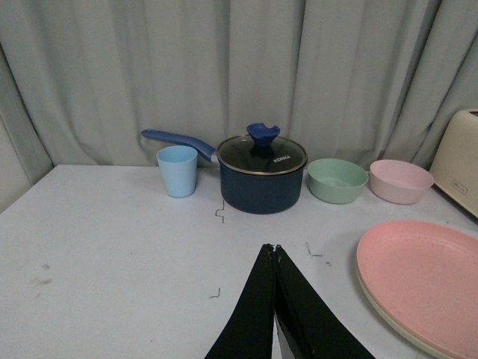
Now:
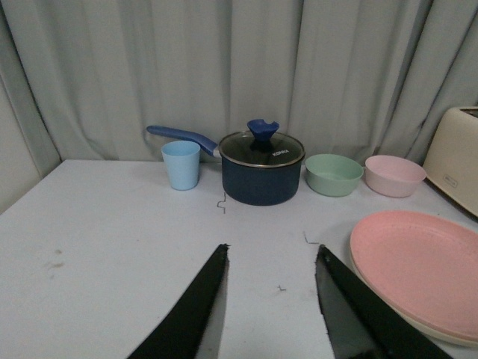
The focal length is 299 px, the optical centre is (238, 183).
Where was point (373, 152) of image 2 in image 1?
[378, 157]
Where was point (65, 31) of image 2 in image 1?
[53, 30]
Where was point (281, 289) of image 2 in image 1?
hidden
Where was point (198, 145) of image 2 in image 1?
[195, 150]
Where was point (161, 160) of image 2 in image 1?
[157, 165]
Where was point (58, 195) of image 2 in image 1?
[48, 203]
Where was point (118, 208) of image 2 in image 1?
[111, 217]
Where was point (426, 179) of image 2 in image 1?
[433, 185]
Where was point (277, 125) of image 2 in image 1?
[278, 129]
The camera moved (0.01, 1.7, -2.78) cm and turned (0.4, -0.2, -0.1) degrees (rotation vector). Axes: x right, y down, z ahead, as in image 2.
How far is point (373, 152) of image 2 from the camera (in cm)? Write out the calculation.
In image 1: (378, 157)
Lens distortion: small
With the camera's turn undone = (378, 157) rotated by (-0.4, 0.2, 0.1) degrees = (379, 159)
Shift in y = 159 - 152 = 7 px, too small to triangulate
Depth by eye ≈ 69.3 cm
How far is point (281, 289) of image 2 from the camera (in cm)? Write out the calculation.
In image 1: hidden, so can't triangulate
Depth by eye ≈ 40.5 cm
